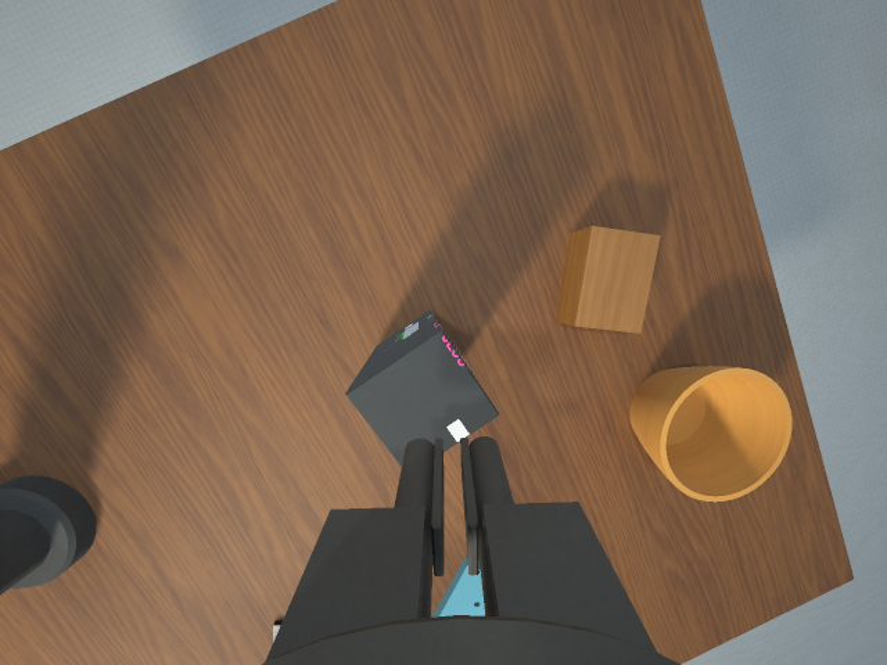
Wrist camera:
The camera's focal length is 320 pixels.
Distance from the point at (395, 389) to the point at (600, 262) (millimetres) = 191
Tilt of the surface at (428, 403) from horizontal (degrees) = 0
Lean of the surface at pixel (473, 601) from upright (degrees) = 88
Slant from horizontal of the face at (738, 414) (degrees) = 74
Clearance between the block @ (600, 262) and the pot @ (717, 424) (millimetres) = 49
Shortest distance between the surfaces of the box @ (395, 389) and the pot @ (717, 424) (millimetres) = 154
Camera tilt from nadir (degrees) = 10
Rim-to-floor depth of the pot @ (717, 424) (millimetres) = 56
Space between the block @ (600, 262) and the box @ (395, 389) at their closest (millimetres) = 90
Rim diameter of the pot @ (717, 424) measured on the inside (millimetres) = 103
